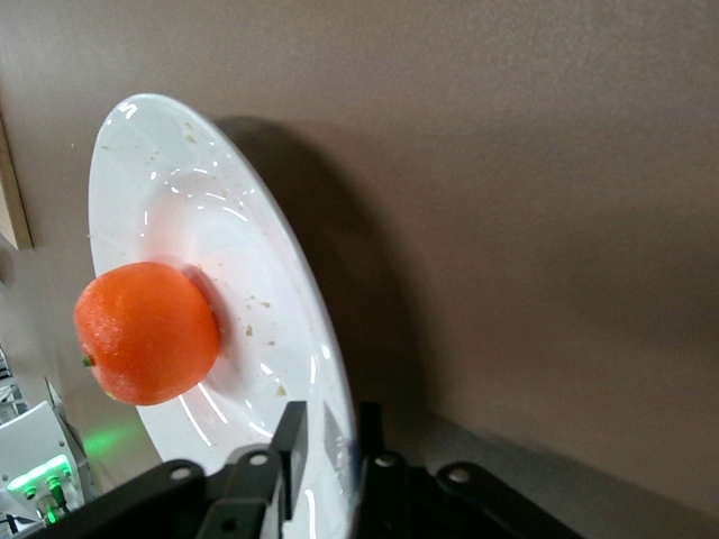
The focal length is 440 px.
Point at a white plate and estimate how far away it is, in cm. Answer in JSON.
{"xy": [178, 199], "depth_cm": 20.6}
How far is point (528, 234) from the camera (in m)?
0.11
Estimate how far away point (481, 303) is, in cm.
12.7
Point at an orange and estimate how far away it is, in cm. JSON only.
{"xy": [148, 336], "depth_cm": 19.6}
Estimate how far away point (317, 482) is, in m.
0.17
